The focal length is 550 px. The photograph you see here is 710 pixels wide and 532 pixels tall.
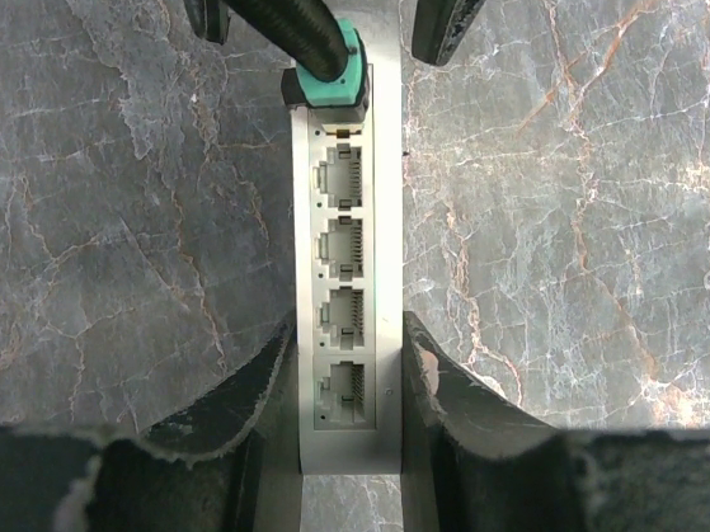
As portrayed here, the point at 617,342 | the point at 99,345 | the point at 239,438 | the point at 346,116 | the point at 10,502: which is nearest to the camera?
the point at 10,502

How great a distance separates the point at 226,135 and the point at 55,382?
0.314 ft

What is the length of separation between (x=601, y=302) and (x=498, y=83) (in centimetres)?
8.8

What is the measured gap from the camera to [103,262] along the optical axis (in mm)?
176

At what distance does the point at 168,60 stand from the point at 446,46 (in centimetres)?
11.3

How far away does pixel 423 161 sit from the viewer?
7.50 inches

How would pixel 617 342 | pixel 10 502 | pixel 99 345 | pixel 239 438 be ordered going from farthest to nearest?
pixel 617 342, pixel 99 345, pixel 239 438, pixel 10 502

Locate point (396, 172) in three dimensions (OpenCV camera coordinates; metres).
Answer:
(0.009, -0.019, 0.112)

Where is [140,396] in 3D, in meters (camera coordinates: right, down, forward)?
(-0.069, 0.042, 0.178)

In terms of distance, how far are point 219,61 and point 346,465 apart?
133mm

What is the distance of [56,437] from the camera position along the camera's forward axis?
0.034m

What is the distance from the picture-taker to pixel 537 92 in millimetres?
197

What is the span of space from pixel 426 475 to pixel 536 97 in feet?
0.521

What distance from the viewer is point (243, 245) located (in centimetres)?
18.2

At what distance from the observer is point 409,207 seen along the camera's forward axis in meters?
0.190

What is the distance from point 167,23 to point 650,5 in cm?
17.6

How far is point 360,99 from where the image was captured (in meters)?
0.090

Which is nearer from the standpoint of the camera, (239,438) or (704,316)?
(239,438)

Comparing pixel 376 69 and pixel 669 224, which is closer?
pixel 376 69

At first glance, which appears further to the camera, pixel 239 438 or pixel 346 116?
pixel 346 116

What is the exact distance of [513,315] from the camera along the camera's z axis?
0.643 ft

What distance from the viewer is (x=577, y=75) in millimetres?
199

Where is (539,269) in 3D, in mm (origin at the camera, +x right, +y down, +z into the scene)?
(66, 1, 197)
